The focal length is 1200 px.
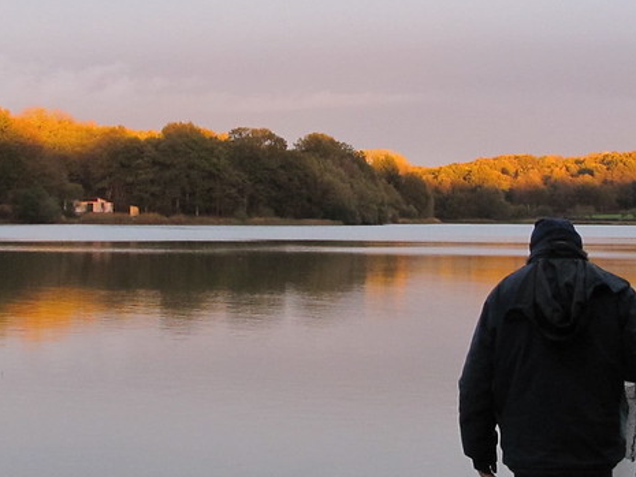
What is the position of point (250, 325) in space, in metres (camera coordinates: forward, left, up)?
(13.98, 0.78, -1.01)

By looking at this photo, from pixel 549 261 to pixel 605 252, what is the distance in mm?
35361

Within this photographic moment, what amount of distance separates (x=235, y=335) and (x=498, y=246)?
118 feet

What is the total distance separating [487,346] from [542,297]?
0.25 metres

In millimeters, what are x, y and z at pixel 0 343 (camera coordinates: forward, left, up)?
(11906, 3104, -1027)

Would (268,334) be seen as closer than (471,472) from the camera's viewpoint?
No

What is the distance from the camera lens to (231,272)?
25.1 m

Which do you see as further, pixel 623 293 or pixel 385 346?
pixel 385 346

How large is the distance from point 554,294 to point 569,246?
0.59ft

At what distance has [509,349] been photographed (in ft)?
11.9

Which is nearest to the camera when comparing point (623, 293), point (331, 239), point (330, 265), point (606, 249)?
point (623, 293)

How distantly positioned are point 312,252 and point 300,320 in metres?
24.4

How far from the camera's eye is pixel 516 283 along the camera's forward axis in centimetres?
360

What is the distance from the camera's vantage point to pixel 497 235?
71.9 m

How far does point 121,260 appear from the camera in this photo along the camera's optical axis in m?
30.4

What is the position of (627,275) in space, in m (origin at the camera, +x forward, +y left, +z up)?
(24.49, -6.37, -0.77)

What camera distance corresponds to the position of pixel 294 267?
28.0m

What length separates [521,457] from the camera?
3.62 metres

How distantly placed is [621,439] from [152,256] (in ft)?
98.2

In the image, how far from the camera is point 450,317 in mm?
15601

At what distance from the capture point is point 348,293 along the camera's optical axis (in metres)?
19.8

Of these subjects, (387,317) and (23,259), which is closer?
(387,317)

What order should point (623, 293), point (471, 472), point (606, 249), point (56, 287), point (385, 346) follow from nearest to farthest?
point (623, 293) < point (471, 472) < point (385, 346) < point (56, 287) < point (606, 249)
